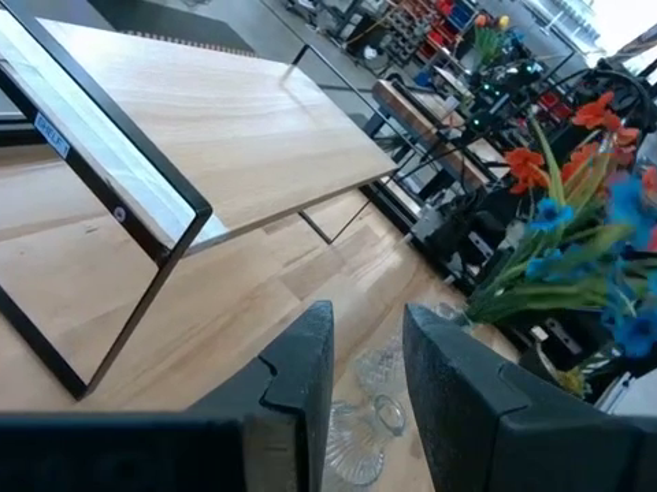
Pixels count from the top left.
* **front-most of the point at (470, 365), the point at (316, 233):** The point at (470, 365)
* **front-most of the point at (13, 409), the point at (222, 308):** The point at (13, 409)
* **front-most of the point at (282, 115), the point at (467, 414):** The point at (467, 414)
* **sensor-to-point at (32, 144) distance:** 0.420 m
* **spatial distance the point at (282, 115) to the point at (32, 144):** 0.238 m
* **Euclidean the point at (316, 233)–the point at (470, 365):** 0.561 m
* **the point at (467, 414) ↔ the point at (222, 308) distance:** 0.379 m
